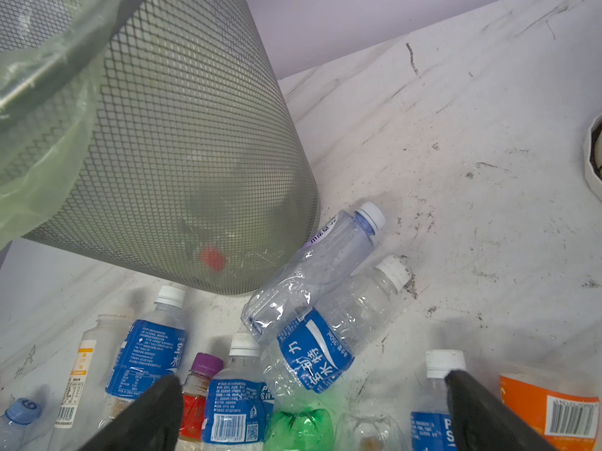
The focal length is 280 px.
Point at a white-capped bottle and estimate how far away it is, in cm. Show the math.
Position in the image: (318, 262)
Endpoints: (251, 333), (379, 209)
Apparent size = √((379 - 251)² + (333 - 209)²) = 178 px
Real size ≈ 18.1 cm
Distance from the camera = focal length · real size / apparent size = 280 · 18.1 / 178 = 28.5 cm
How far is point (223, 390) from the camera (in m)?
0.252
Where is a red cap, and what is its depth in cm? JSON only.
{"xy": [212, 258], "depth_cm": 24.5}
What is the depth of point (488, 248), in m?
0.290
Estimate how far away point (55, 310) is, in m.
0.459
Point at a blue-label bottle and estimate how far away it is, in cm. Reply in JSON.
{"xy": [330, 331], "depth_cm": 24.5}
